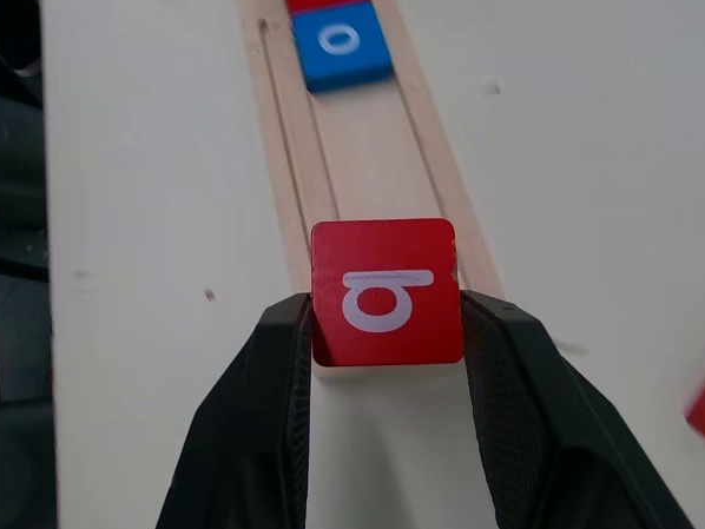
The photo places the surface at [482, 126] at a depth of 166 mm.
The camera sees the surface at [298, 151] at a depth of 156 mm.
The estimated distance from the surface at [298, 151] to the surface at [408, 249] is 71 mm.
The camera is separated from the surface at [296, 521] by 66 mm.
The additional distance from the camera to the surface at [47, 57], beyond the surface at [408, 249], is 76 mm.
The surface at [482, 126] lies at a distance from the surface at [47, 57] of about 170 mm.
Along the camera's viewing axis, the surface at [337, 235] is 104 mm out.
